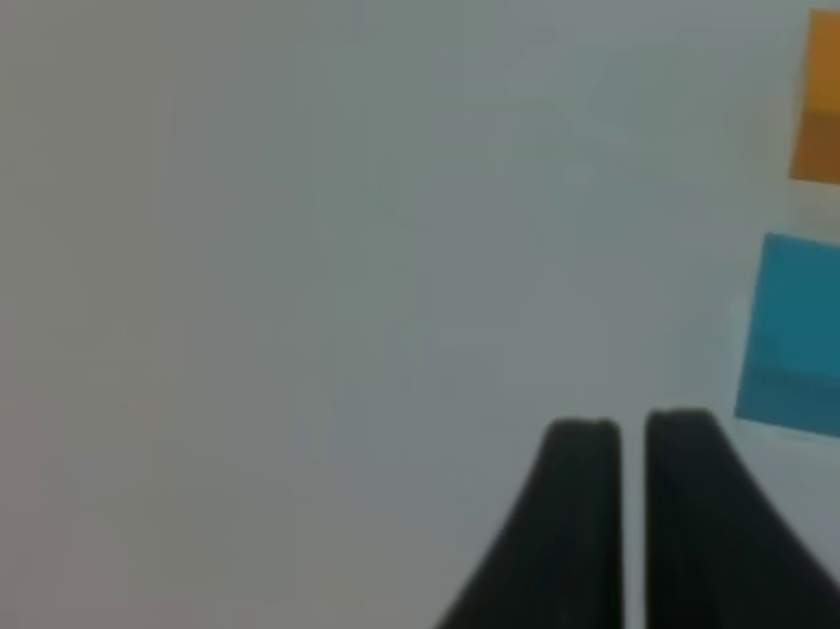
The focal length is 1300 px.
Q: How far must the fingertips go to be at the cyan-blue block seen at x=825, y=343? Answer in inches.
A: 9.5
